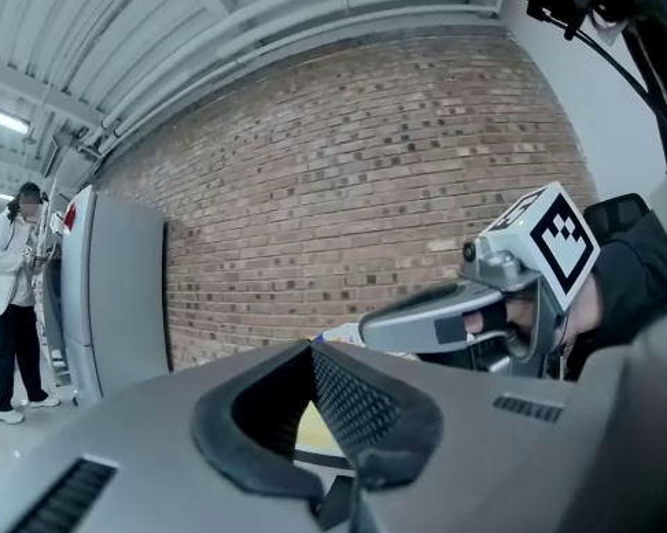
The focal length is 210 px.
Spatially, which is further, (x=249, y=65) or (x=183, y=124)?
(x=183, y=124)

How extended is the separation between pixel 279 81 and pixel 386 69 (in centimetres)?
70.3

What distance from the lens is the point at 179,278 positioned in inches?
46.30

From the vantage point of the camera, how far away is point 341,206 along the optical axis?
0.952 m

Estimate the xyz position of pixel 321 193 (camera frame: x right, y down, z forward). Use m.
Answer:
(-0.053, -0.355, 0.972)

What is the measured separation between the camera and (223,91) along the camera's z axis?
1.150 m

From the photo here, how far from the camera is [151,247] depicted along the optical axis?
3.482 ft

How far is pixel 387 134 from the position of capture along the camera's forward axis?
90.2cm

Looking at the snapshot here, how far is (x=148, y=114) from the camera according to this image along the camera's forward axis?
1.120 metres

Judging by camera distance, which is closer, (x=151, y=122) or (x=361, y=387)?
(x=361, y=387)

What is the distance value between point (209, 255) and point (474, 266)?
1.289 m

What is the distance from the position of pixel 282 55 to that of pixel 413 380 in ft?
6.214

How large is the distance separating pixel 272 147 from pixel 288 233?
1.749 feet

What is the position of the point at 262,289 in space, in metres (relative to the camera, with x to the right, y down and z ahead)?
(-0.362, 0.126, 1.035)

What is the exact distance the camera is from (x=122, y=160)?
1482 millimetres

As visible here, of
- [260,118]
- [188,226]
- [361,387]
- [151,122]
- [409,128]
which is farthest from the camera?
[151,122]

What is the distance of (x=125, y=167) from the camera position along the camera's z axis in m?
1.450

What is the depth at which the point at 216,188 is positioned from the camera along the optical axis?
1.118 meters

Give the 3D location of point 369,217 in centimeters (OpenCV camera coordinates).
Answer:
(16.8, -22.2, 92.4)

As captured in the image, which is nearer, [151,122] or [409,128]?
[409,128]

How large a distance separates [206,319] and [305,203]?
0.913 m

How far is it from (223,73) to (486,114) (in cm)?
175.9

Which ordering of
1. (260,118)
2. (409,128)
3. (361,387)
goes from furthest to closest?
(260,118)
(409,128)
(361,387)
